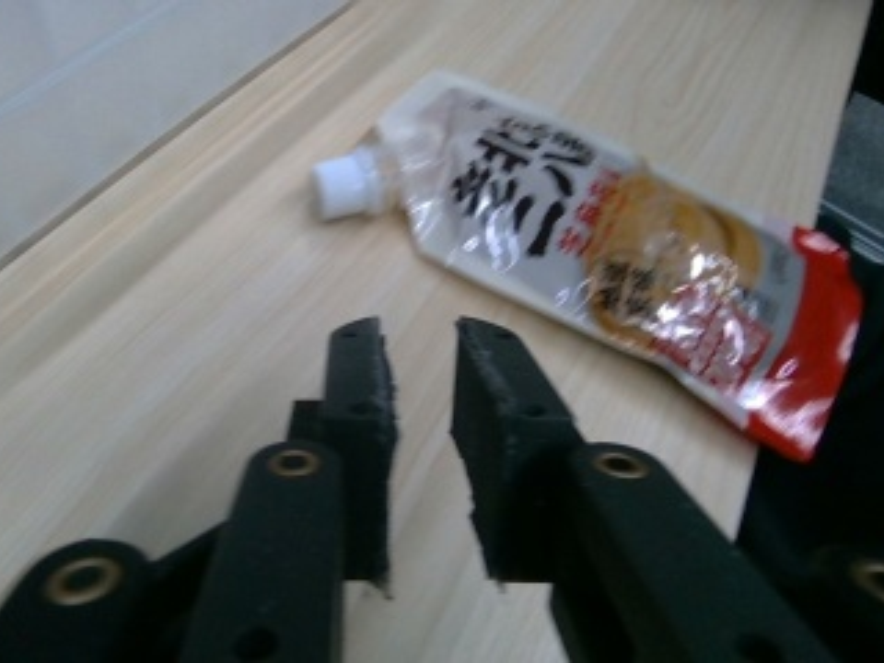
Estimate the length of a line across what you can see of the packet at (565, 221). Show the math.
True size ≈ 15.9 cm
Endpoints: (378, 124), (844, 366)
Apparent size = √((844 − 378)² + (366 − 124)²) = 525 px
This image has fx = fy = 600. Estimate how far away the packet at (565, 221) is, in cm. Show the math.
Depth = focal length × true size / apparent size = 600 × 15.9 / 525 = 18.2 cm
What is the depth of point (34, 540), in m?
0.135
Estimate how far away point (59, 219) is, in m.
0.173
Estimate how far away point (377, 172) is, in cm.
18.0
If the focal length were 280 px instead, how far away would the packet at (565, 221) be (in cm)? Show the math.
Depth = focal length × true size / apparent size = 280 × 15.9 / 525 = 8.5 cm
